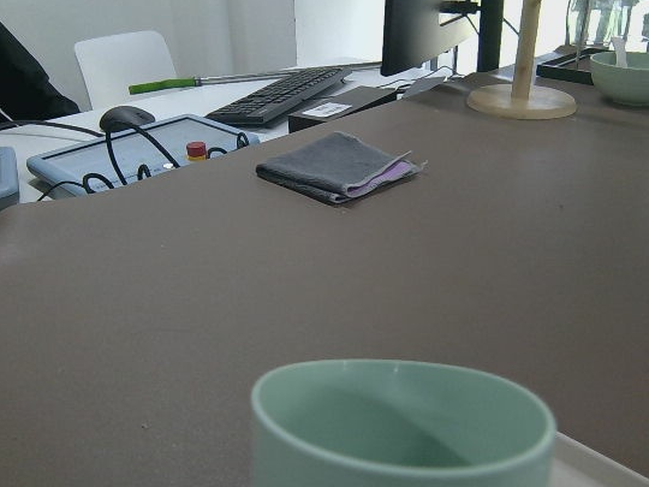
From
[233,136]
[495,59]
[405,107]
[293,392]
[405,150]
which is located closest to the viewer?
[293,392]

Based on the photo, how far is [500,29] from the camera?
0.968 m

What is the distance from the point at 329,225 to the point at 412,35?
0.518 metres

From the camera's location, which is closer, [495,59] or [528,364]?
[528,364]

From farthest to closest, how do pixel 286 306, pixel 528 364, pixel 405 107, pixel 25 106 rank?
pixel 25 106, pixel 405 107, pixel 286 306, pixel 528 364

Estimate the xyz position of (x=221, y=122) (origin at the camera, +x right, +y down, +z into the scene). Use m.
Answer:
(-0.200, -0.237, 1.092)

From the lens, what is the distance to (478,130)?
27.35 inches

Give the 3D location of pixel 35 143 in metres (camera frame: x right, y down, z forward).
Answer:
(-0.526, -0.182, 1.032)

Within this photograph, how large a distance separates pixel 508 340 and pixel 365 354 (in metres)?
0.087

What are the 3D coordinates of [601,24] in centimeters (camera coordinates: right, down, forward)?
(48.9, -38.7, 96.1)

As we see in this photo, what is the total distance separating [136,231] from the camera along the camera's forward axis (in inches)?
18.81

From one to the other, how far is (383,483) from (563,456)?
171 millimetres

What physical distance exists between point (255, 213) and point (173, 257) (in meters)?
0.093

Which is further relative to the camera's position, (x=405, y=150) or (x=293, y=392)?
(x=405, y=150)

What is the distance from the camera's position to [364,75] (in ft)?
4.734

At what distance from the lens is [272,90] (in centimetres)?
124.6

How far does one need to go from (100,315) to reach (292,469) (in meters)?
0.282

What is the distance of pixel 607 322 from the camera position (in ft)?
1.135

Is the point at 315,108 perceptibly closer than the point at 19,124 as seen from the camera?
Yes

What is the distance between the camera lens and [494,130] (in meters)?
0.693

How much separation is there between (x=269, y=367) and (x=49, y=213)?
0.306 meters

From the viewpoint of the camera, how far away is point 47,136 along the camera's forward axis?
1067 mm

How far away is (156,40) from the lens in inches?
84.05
